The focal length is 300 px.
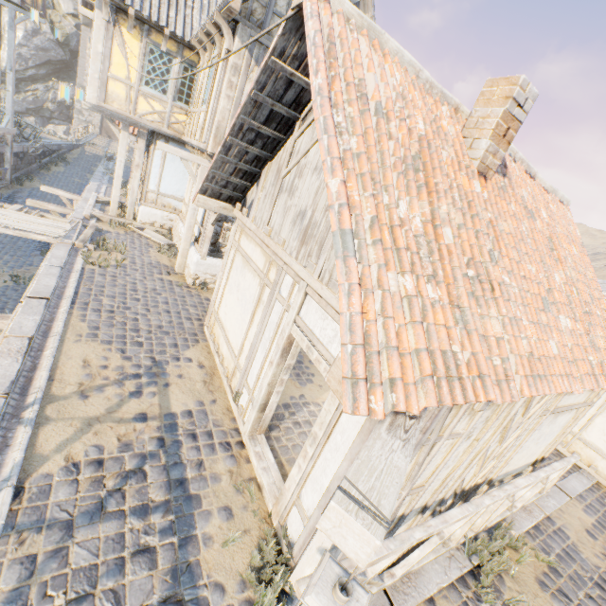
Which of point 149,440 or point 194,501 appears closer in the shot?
point 194,501

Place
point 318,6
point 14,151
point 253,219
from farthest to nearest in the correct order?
1. point 14,151
2. point 253,219
3. point 318,6

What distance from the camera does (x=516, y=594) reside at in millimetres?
4418

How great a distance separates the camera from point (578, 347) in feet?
15.1

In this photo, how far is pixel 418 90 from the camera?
4000 mm

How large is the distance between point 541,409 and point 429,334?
9.99 feet

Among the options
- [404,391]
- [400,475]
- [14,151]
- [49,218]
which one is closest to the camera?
[400,475]

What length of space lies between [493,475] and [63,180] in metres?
29.5

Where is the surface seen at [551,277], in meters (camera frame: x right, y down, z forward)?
(3.98, -0.40, 4.86)

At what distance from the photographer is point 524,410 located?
3955 millimetres

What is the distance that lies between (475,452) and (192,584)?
3.63m

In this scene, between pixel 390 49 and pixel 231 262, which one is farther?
pixel 231 262

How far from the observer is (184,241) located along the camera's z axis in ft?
32.6

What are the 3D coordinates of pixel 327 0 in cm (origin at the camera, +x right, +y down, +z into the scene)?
(26, -323, 323)

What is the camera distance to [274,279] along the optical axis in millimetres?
4938

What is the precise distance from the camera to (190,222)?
9.75 m

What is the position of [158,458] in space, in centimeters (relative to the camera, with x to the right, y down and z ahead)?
(-204, 220, 429)

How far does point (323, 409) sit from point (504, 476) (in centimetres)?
435

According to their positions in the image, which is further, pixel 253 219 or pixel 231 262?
pixel 231 262

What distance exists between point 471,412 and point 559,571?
4.59 metres

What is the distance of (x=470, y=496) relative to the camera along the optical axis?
4.84 metres

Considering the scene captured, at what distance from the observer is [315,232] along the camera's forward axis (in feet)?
12.9

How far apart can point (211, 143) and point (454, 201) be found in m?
7.05
